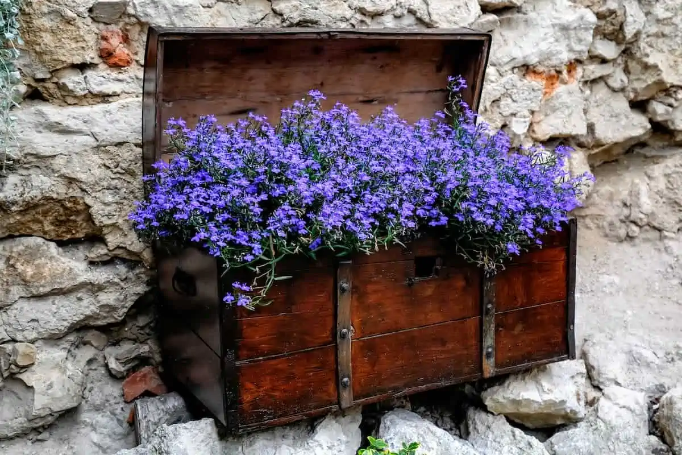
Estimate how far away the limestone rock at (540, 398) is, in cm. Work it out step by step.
Edge pixels: (483, 402), (586, 383)
Actual span ≈ 36.1 cm
Span in the image = √((586 - 483)² + (402 - 383)²) = 105 px
Focal length ≈ 690 px
Depth = focal length · actual span / span in the image = 690 · 36.1 / 105 = 237.2 cm
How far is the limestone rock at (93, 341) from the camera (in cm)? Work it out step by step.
Edge pixels: (82, 332), (107, 344)
Actual span ≈ 9.1 cm
Span in the image = √((107 - 82)² + (344 - 332)²) = 28 px
Depth = focal length · actual span / span in the image = 690 · 9.1 / 28 = 224.2 cm
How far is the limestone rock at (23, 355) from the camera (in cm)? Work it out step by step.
Edge pixels: (24, 342), (24, 367)
Actual span ≈ 7.6 cm
Span in the image = 367 - 342 = 25 px
Depth = focal length · actual span / span in the image = 690 · 7.6 / 25 = 209.8 cm
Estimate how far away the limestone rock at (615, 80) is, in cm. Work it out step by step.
Edge pixels: (608, 86), (625, 72)
Actual span ≈ 9.6 cm
Span in the image = √((625 - 608)² + (86 - 72)²) = 22 px
Depth = focal length · actual span / span in the image = 690 · 9.6 / 22 = 301.1 cm
